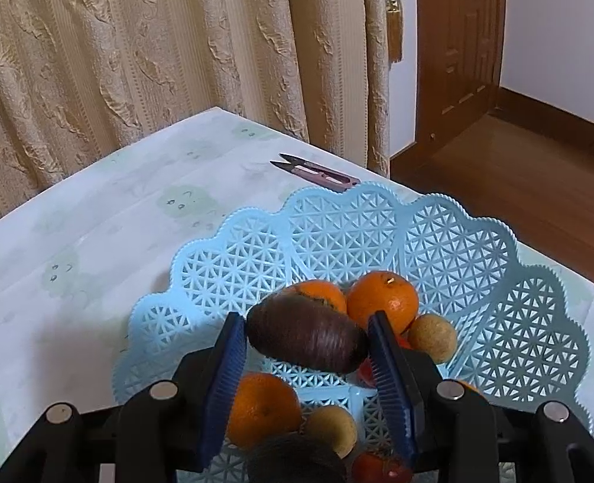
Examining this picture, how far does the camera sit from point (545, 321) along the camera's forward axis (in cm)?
14.3

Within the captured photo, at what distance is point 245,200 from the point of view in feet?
1.02

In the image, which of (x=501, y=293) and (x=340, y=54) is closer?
(x=501, y=293)

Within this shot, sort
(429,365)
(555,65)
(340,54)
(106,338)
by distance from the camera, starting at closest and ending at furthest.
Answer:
(429,365) < (106,338) < (340,54) < (555,65)

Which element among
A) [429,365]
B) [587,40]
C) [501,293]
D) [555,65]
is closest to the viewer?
[429,365]

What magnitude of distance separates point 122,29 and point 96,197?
0.38 meters

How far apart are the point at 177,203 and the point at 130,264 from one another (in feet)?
0.26

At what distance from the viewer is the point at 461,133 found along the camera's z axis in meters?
1.77

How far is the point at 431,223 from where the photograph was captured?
0.658 feet

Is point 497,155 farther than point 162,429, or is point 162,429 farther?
point 497,155

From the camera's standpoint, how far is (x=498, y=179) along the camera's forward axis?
148.3 centimetres

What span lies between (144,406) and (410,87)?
4.641 ft

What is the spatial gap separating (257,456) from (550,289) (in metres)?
0.15

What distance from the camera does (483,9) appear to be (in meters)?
1.38

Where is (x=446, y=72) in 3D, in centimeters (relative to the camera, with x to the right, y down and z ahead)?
(66.4, -74.8, 139.6)

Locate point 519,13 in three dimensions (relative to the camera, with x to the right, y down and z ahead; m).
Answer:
(1.274, -1.295, 1.490)

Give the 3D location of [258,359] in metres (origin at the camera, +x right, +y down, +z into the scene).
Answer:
(-0.022, 0.066, 0.195)

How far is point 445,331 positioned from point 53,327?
0.27 m

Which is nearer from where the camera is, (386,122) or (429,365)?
(429,365)

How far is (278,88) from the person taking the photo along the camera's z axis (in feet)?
2.41

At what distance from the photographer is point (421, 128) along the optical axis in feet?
4.72

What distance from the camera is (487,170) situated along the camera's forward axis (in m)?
1.54

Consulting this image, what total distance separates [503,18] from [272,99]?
1766mm
